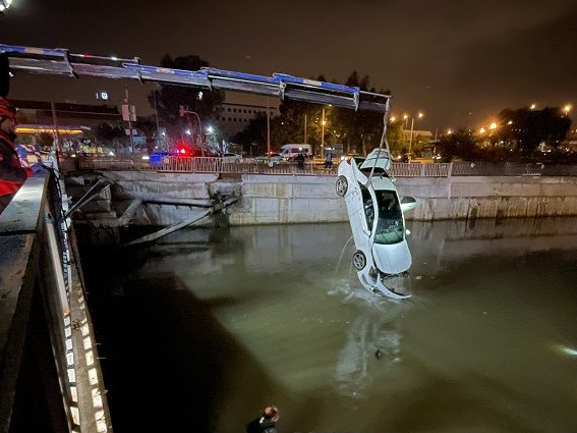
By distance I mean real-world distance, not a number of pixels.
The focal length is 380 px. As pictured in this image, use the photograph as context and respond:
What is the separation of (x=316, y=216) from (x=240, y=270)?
10.00 m

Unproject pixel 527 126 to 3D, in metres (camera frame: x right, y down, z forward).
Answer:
(32.84, -12.03, 52.10)

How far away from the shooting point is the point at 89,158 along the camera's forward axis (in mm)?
25724

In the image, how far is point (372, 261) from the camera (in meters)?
13.0

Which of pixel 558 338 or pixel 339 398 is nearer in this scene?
pixel 339 398

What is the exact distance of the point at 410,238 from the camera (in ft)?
85.8

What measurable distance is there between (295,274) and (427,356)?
866 cm

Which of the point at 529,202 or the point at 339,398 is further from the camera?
the point at 529,202

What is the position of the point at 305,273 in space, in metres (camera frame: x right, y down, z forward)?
(0.95, 3.00, 19.39)

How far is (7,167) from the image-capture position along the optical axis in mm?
5838

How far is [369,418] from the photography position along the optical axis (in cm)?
879

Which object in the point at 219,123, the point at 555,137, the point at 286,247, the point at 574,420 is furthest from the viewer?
the point at 219,123

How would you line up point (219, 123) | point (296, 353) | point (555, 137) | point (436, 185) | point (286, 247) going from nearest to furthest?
point (296, 353)
point (286, 247)
point (436, 185)
point (555, 137)
point (219, 123)

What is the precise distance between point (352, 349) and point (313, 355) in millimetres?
1391

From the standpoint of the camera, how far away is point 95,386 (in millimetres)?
4717

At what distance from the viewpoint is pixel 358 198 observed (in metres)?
13.0

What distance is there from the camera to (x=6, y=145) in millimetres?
5872

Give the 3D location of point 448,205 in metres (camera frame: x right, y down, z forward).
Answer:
(12.84, -0.80, 30.02)

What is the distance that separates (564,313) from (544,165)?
21.6m

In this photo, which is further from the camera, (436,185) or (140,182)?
(436,185)

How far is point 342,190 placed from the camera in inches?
556

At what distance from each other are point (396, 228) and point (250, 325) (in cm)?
634

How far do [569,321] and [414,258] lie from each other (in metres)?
8.91
